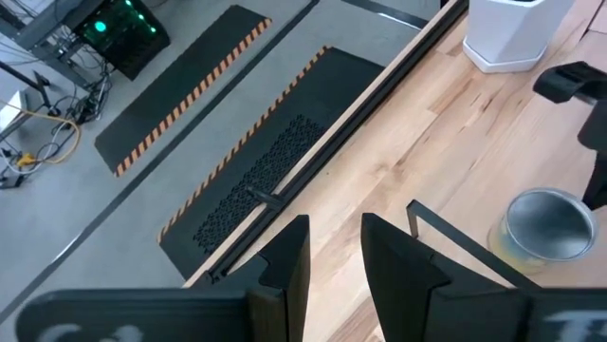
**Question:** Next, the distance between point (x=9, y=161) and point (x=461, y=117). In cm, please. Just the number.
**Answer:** 337.1

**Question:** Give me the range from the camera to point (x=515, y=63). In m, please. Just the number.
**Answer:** 0.487

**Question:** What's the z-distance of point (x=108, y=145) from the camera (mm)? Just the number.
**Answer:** 2223

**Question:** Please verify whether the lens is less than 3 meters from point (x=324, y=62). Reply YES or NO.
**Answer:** YES

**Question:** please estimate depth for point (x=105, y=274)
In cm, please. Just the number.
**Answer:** 173.8

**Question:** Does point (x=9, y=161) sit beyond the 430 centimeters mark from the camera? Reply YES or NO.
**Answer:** NO

